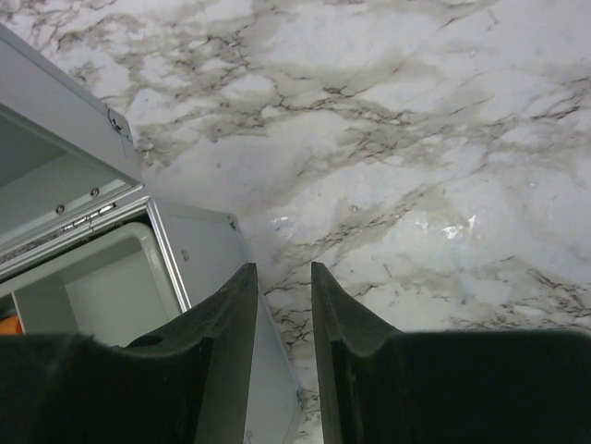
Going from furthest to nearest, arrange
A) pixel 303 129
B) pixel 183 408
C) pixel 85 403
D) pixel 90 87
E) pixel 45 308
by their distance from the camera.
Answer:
1. pixel 90 87
2. pixel 303 129
3. pixel 45 308
4. pixel 183 408
5. pixel 85 403

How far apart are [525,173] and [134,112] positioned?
1.028 feet

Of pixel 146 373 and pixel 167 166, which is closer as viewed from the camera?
pixel 146 373

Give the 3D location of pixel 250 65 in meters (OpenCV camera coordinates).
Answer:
(-0.038, -0.129, 0.294)

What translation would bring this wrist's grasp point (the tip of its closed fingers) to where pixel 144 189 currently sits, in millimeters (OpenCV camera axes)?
(-68, -36, 25)

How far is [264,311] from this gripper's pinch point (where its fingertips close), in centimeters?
13.6

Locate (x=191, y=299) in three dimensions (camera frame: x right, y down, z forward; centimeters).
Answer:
(-5.1, 3.6, 17.5)

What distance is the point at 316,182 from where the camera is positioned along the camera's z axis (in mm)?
279

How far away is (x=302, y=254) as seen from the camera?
0.914ft

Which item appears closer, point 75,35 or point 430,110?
point 430,110

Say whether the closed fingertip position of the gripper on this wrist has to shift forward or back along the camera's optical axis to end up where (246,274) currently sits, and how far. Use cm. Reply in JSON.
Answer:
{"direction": "back", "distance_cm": 2.0}

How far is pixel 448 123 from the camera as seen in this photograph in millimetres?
264

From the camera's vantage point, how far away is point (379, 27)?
0.276 meters

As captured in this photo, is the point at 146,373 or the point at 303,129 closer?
the point at 146,373

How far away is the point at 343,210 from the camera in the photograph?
0.901 feet

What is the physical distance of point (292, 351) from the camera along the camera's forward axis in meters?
0.277

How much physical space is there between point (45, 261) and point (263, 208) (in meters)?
0.147

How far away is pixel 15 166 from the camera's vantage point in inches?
6.95

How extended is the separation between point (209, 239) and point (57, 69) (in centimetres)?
11.7

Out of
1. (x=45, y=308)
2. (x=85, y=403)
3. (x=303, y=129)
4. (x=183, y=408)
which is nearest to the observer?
(x=85, y=403)

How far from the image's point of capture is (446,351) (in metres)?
0.033

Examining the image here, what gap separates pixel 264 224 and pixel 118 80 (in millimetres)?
185

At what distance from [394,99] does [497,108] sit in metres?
0.073

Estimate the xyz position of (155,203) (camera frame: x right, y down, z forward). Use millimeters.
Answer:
(-69, -10, 174)

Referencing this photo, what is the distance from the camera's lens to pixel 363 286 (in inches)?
10.60

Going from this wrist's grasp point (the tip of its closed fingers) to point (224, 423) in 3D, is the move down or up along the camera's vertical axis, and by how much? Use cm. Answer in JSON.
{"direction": "down", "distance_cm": 2.6}

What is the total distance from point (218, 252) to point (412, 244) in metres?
0.138
